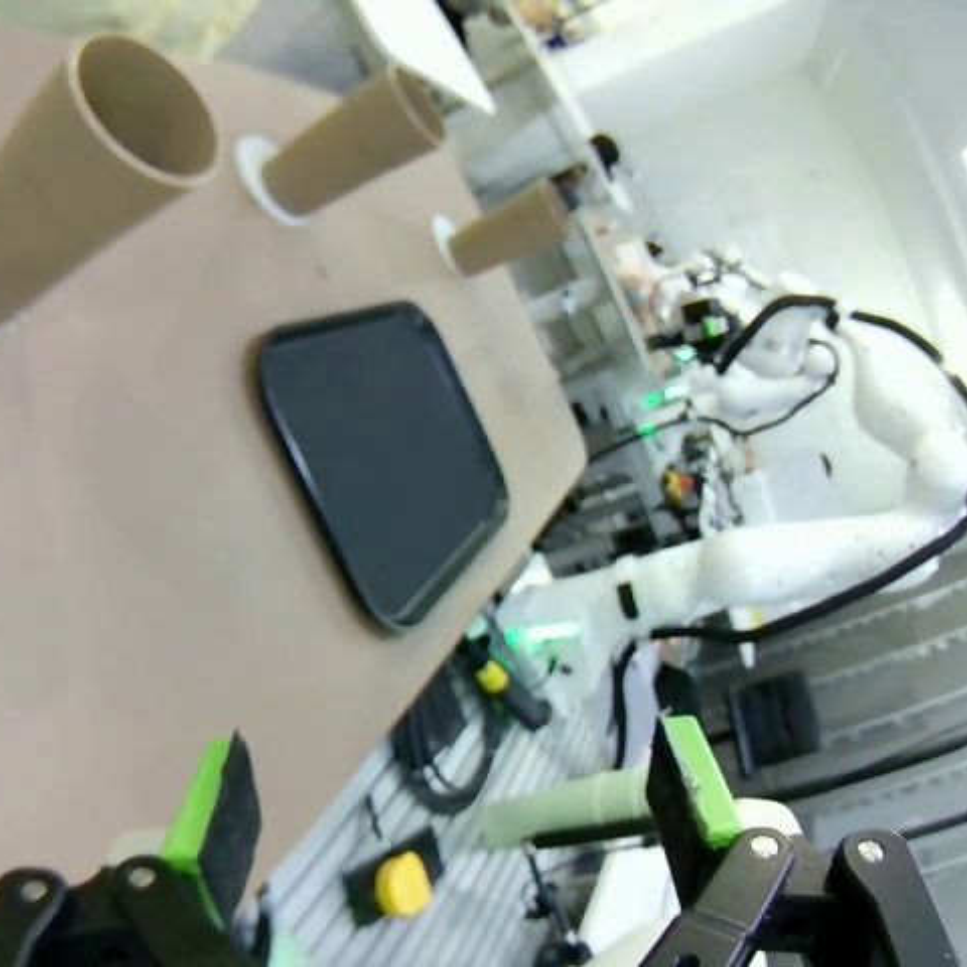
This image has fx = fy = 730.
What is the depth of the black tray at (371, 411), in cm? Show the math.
True size ≈ 26.2 cm
Edges: (326, 320), (451, 582)
Apparent size = √((451 − 326)² + (582 − 320)²) = 290 px
Depth = focal length × true size ÷ apparent size = 730 × 26.2 ÷ 290 = 66.0 cm
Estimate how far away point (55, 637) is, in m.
0.34
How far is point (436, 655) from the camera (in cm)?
61.7
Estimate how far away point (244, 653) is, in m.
0.44
